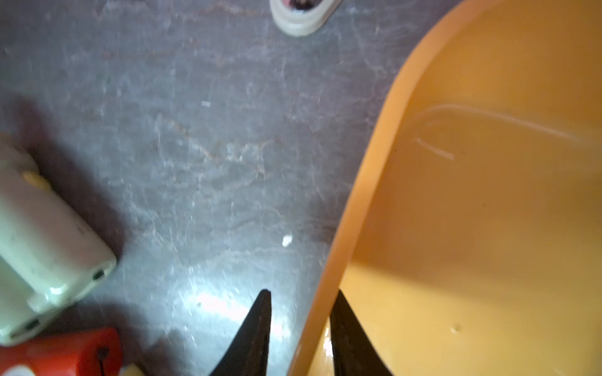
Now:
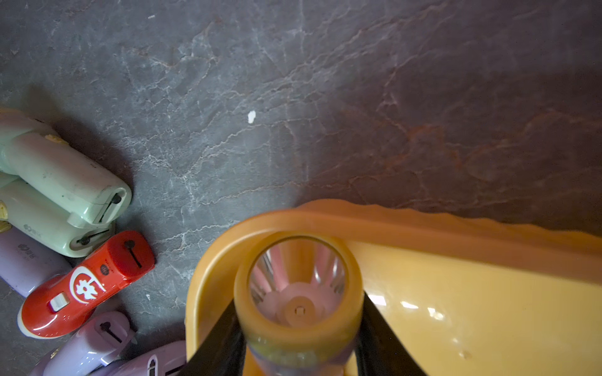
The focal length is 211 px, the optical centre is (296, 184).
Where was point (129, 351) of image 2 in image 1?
out of view
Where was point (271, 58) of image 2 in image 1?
[322, 198]
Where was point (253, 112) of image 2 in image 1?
[289, 237]
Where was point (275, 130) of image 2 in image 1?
[307, 262]
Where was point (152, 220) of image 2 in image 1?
[132, 300]
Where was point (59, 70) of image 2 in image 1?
[66, 98]
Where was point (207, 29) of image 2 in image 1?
[264, 143]
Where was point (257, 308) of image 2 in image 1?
moved
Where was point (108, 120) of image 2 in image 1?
[113, 175]
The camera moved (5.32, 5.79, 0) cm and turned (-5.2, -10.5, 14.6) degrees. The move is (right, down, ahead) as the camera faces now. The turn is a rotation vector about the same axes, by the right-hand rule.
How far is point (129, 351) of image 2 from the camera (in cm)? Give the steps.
Match in image 1: out of view, so can't triangulate
Depth by eye ≈ 21.4 cm
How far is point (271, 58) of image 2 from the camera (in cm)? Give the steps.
Match in image 1: (322, 198)
Lens distortion: small, but non-square pixels can throw off triangulation
Depth by eye ≈ 12.3 cm
